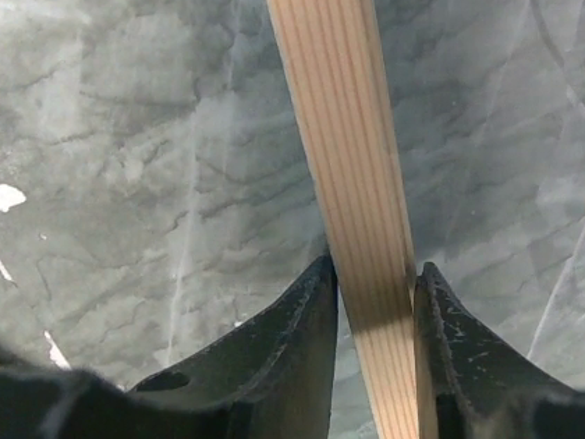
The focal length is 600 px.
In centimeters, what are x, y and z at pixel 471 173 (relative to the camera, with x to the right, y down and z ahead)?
(4.4, -1.1, 14.2)

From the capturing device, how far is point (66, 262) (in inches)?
5.73

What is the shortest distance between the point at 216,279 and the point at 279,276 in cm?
1.5

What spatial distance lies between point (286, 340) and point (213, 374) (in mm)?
16

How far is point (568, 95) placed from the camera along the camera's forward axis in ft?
0.434

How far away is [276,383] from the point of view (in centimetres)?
7.6

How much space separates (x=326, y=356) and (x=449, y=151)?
0.183 feet

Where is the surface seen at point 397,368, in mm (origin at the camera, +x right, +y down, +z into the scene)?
(26, 37, 148)

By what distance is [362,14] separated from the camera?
0.337 feet

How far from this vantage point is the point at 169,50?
121 millimetres

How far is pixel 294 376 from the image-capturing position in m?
0.083

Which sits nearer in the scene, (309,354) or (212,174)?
(309,354)

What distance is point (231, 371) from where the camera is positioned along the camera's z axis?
8.3 centimetres

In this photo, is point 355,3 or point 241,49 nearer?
point 355,3

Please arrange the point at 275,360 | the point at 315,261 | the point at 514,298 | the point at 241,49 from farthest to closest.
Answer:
the point at 514,298
the point at 315,261
the point at 241,49
the point at 275,360

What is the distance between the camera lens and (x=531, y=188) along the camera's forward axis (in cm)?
14.6

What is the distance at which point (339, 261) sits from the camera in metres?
0.129

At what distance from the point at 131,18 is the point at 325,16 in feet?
0.124

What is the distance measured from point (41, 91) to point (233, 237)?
0.163 ft

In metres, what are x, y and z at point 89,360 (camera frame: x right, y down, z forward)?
(-0.049, 0.035, 0.162)

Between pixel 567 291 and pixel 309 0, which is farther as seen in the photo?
pixel 567 291

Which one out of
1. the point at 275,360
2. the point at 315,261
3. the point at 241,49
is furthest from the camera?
the point at 315,261

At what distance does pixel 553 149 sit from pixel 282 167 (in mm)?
67
